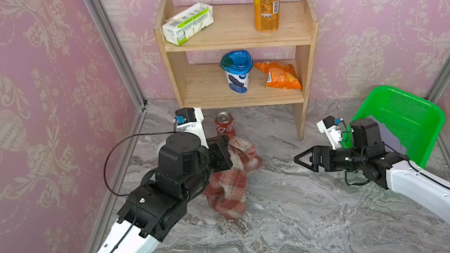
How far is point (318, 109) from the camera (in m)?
1.210
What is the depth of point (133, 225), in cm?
45.7
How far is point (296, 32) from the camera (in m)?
0.798
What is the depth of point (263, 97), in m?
0.941
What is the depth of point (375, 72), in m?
1.160
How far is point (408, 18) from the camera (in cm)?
97.7
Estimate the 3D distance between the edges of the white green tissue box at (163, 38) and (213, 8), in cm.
15.3
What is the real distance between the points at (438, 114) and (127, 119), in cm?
115.9
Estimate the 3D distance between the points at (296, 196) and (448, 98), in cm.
71.0
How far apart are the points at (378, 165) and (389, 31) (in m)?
0.574
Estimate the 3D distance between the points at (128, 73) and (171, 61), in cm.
42.6
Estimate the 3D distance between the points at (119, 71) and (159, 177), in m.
0.753
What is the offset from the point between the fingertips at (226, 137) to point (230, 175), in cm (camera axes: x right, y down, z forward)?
0.3, 9.4, 3.7
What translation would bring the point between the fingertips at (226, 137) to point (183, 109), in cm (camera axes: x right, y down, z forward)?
-6.7, -5.8, -11.8
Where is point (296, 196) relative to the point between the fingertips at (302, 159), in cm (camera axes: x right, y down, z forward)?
-0.7, 12.9, 11.3
